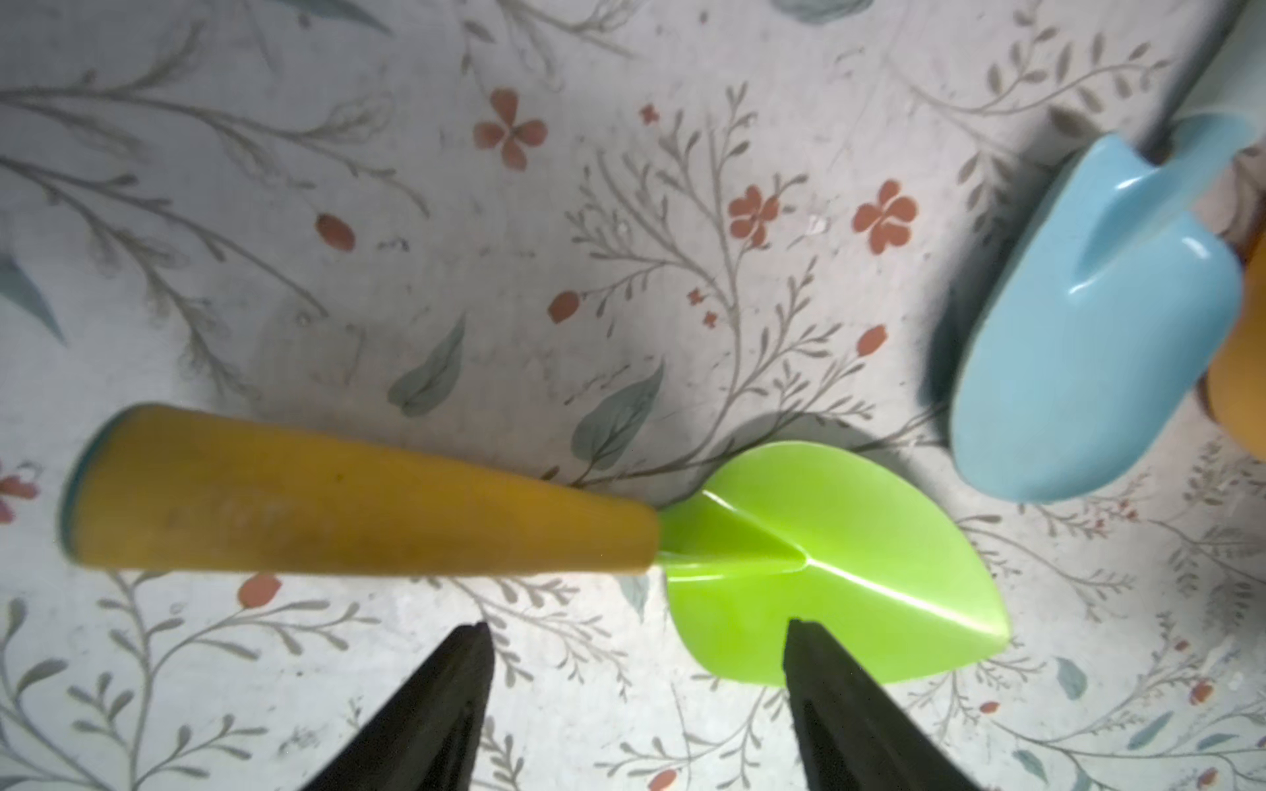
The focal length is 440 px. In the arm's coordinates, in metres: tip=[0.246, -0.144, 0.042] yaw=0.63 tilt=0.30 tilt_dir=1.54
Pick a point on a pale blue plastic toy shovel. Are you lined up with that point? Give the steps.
Pale blue plastic toy shovel: at (1114, 303)
Where the gripper would land: (612, 566)
Offset right in the picture ≈ 0.147 m
Offset up in the picture ≈ 0.064 m
Picture right, in the arm's axes = (cos(yaw), sin(yaw)) = (cos(0.63), sin(0.63)) = (0.808, 0.589)
Picture up, in the arm's axes = (-sin(yaw), cos(yaw)) = (-0.589, 0.808)
Move = offset right · picture right + offset up · picture up = 0.147 · (0.808, 0.589) + 0.064 · (-0.589, 0.808) = (0.081, 0.138) m
New position = tip + move = (0.246, -0.144) + (0.081, 0.138) = (0.327, -0.006) m
Length of the move = √(0.081² + 0.138²) = 0.160 m
Lined up (within 0.02 m)? 0.160 ≥ 0.02, so no
